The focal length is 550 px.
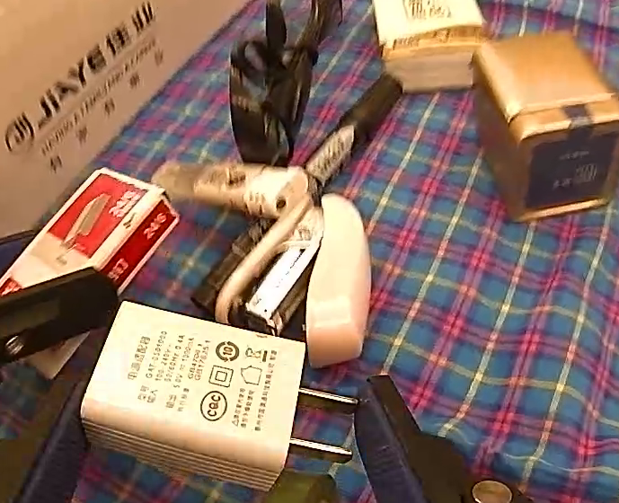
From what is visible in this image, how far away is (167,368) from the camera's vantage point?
10.5 centimetres

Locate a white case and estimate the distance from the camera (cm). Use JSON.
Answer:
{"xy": [334, 281], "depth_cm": 17.3}

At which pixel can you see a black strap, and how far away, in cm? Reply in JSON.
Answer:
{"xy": [280, 65], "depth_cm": 23.0}

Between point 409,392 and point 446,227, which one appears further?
point 446,227

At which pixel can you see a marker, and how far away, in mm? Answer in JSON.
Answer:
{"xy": [349, 128], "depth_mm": 226}

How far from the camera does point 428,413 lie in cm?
16.4

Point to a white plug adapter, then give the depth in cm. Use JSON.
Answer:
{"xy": [196, 405], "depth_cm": 10.2}

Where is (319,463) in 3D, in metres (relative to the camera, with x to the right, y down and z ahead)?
(0.004, 0.065, 0.162)

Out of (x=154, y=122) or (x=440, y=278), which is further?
(x=154, y=122)

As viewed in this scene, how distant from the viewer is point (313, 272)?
0.606ft

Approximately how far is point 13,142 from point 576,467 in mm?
249

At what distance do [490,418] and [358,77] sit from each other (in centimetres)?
17.4

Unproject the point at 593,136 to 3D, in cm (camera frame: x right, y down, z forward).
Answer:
(9.6, -3.7, 16.5)

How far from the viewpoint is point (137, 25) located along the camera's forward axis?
0.255m

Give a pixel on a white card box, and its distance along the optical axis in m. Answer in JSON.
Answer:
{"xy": [424, 29], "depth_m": 0.235}

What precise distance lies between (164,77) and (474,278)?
19.8 centimetres

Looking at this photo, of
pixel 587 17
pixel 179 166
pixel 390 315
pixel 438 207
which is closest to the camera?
pixel 390 315

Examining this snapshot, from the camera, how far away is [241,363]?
10.9cm

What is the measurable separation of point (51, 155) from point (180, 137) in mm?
64

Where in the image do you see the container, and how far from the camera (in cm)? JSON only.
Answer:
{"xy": [8, 82], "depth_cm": 20.5}

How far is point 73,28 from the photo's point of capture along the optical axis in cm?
22.3

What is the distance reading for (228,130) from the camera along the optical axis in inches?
10.18

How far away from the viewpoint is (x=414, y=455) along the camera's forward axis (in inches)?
3.53
